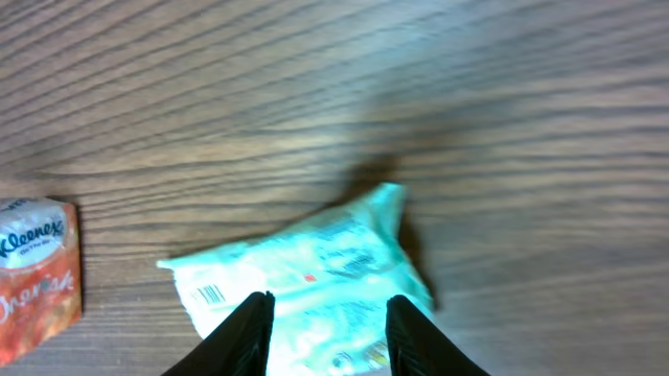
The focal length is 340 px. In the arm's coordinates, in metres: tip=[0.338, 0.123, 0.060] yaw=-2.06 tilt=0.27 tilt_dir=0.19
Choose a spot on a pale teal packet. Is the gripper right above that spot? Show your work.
Pale teal packet: pixel (332, 266)
Going straight down, the gripper lands at: (350, 249)
Offset right in the image: about -0.008 m
Offset up in the image: about -0.009 m
Image right, in the arm's axes = (cos(yaw), sin(yaw)) = (cos(-2.06), sin(-2.06)) = (-0.470, -0.883)
Image up, in the arm's axes = (-sin(yaw), cos(yaw)) = (0.883, -0.470)
Move = offset right * image right + offset up * image up = -0.008 * (-0.470, -0.883) + (-0.009) * (0.883, -0.470) = (-0.004, 0.011) m
New position = tip + move = (0.338, 0.123) + (-0.004, 0.011) = (0.334, 0.134) m
Distance to move = sqrt((-0.004)^2 + 0.011^2) = 0.012 m
Lined up (within 0.02 m)? 0.012 < 0.02, so yes
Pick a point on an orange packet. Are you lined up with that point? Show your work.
Orange packet: pixel (40, 273)
Going straight down, the gripper lands at: (350, 249)
Offset right in the image: about -0.162 m
Offset up in the image: about -0.028 m
Image right, in the arm's axes = (cos(yaw), sin(yaw)) = (cos(-2.06), sin(-2.06)) = (-0.470, -0.883)
Image up, in the arm's axes = (-sin(yaw), cos(yaw)) = (0.883, -0.470)
Move = offset right * image right + offset up * image up = -0.162 * (-0.470, -0.883) + (-0.028) * (0.883, -0.470) = (0.051, 0.156) m
New position = tip + move = (0.338, 0.123) + (0.051, 0.156) = (0.389, 0.279) m
Distance to move = sqrt(0.051^2 + 0.156^2) = 0.164 m
Lined up (within 0.02 m)? 0.164 >= 0.02, so no
